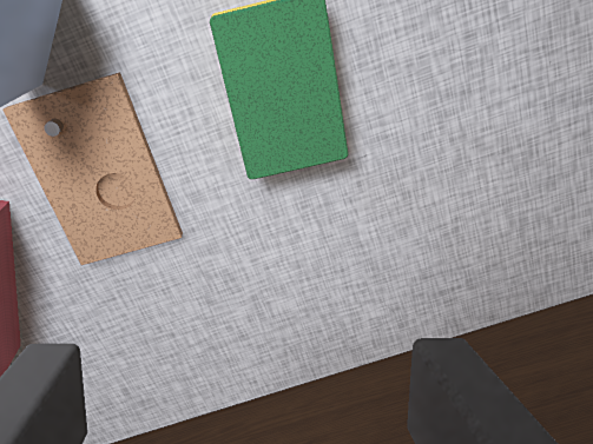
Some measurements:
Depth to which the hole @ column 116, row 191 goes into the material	0.6cm
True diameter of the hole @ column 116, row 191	2.5cm
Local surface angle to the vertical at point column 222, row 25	90°
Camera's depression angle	62°
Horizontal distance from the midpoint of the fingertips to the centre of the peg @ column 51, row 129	10.2cm
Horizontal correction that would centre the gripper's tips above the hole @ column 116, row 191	8.4cm
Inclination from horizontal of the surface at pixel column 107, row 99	0°
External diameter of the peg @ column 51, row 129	0.8cm
